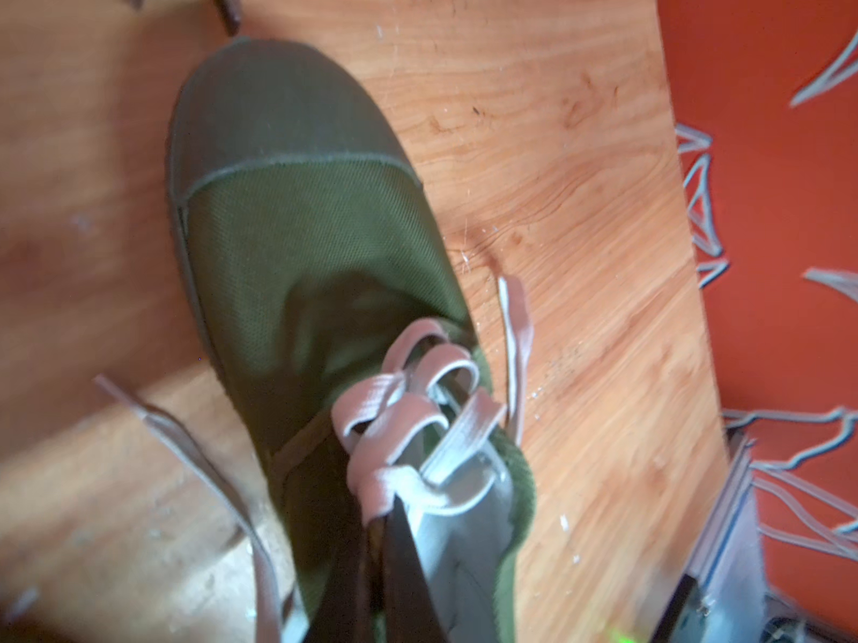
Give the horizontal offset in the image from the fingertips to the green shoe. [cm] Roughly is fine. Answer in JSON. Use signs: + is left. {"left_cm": 3}
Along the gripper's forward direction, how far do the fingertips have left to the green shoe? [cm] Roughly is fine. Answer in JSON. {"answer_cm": 5}
